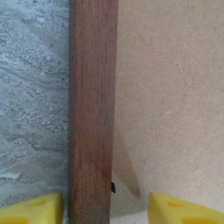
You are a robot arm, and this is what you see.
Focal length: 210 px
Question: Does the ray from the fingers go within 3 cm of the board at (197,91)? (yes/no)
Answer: no

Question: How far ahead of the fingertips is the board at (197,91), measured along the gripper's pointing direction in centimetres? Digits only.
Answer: 3.2

